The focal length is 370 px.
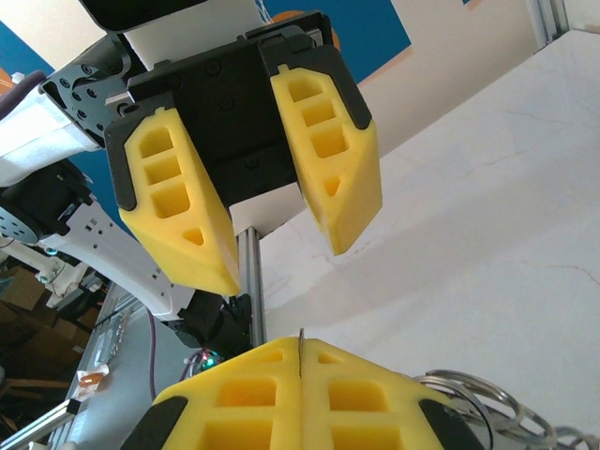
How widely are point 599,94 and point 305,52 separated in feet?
1.927

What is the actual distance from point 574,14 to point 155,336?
987 mm

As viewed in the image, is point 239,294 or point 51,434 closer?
point 239,294

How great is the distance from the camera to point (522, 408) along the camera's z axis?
0.324 metres

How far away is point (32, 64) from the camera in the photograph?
0.623 m

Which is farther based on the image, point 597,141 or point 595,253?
point 597,141

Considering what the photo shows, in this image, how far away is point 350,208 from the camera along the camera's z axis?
106 millimetres

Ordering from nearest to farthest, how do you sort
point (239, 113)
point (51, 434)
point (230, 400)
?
point (230, 400)
point (239, 113)
point (51, 434)

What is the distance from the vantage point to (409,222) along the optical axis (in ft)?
1.895

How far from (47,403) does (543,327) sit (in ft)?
10.257

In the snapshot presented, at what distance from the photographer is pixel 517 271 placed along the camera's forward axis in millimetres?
424

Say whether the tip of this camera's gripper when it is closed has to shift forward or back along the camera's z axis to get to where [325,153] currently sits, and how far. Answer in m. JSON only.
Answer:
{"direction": "forward", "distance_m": 0.024}

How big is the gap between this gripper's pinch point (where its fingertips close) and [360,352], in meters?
0.416

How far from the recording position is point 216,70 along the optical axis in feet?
0.456

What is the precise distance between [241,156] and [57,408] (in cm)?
91.9

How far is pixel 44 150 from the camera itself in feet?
1.008

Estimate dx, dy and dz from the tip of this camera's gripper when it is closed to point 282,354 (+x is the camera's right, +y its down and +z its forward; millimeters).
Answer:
(-5, -5, -13)

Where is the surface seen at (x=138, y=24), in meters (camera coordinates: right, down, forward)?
(-0.055, -0.068, 0.124)

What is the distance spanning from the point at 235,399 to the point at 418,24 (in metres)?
0.751

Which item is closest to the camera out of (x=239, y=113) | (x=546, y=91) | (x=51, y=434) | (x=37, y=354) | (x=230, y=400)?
(x=230, y=400)

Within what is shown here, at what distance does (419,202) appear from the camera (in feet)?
1.944

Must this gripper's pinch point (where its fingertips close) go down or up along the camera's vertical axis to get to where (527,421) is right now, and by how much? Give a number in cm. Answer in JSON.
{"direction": "down", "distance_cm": 14.4}

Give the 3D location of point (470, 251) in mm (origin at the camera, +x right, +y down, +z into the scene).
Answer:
(225, 35, 479)

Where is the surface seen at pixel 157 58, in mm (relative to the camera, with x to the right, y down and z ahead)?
(-59, -69, 152)

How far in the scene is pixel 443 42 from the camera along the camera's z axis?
688mm

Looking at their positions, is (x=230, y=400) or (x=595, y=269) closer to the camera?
(x=230, y=400)

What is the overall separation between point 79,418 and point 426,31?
105.2 cm
